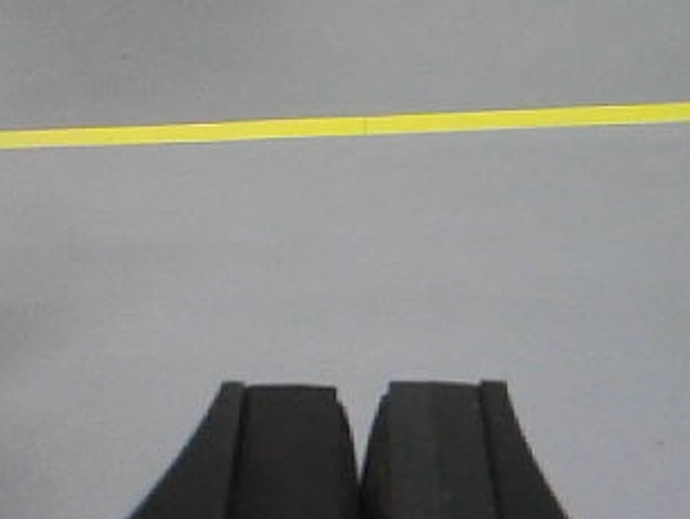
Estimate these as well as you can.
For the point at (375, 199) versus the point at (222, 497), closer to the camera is the point at (222, 497).
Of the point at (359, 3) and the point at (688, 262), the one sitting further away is the point at (359, 3).
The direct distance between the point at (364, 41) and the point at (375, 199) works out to 0.5 m.
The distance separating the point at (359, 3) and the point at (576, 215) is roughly 0.8 m.
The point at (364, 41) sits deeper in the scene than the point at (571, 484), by 0.8 m.
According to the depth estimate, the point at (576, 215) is 1.6 m from the camera.
